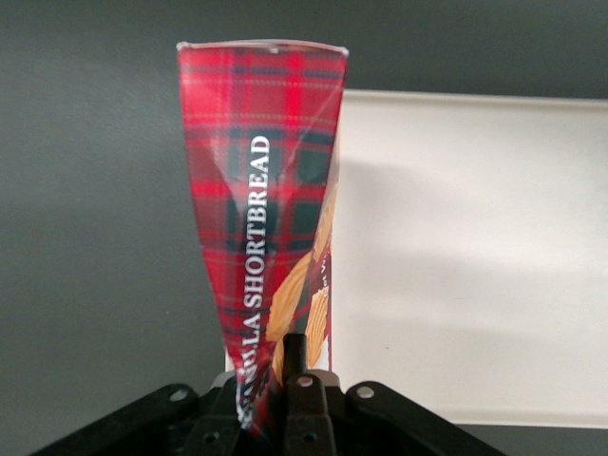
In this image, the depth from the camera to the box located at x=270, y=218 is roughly eight centimetres.
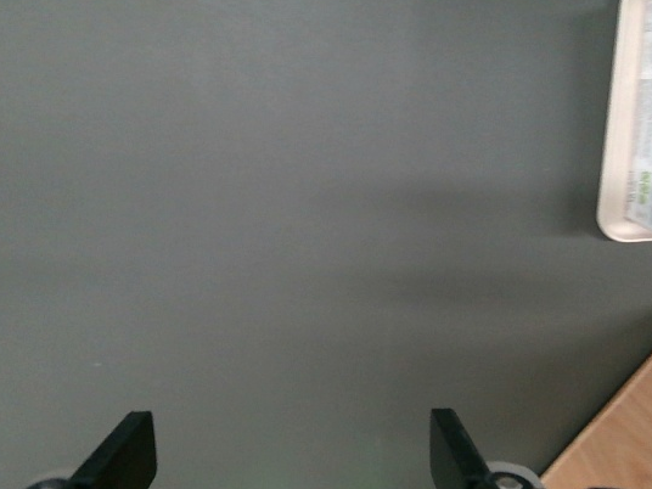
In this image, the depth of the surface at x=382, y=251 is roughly fifty-four centimetres.
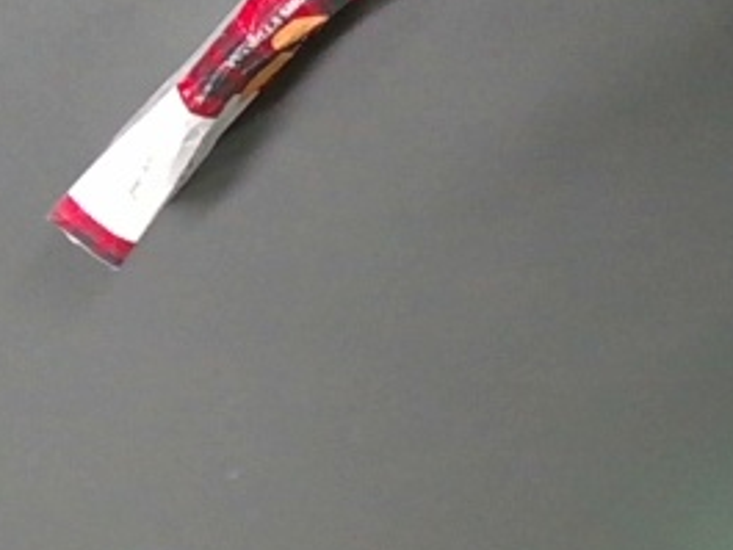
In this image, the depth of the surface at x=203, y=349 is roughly sixty-four centimetres.
